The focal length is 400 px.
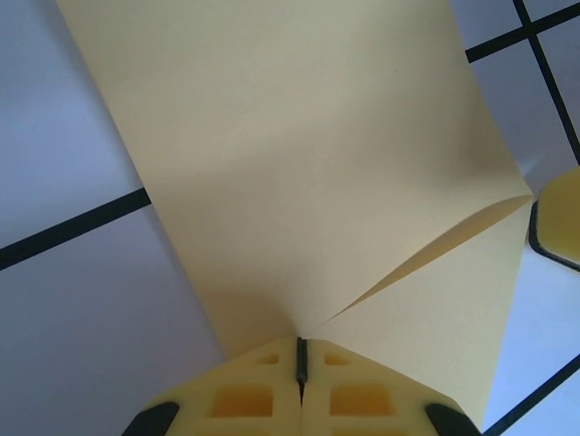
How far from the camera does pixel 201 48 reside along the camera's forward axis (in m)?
0.09

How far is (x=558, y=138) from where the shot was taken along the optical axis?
124 millimetres

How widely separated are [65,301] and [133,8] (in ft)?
0.22

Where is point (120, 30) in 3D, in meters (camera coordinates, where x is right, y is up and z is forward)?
(-0.038, 0.042, 0.089)

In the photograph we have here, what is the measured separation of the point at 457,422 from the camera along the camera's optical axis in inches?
2.31

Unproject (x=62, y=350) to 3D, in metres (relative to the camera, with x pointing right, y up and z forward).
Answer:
(-0.048, -0.028, 0.083)

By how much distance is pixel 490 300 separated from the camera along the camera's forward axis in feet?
0.37

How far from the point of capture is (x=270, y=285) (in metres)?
0.10

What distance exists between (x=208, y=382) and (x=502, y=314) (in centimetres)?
8.8

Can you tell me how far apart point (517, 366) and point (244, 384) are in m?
0.09

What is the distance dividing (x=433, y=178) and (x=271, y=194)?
46 mm

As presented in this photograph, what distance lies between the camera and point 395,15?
10.9cm

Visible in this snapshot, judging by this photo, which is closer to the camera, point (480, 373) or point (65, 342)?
point (65, 342)

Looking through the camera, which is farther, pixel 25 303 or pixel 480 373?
pixel 480 373

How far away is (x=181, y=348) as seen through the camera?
90 mm

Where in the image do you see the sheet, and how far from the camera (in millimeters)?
[299,153], 99 millimeters

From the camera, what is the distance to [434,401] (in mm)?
64

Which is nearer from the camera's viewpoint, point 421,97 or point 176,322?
point 176,322
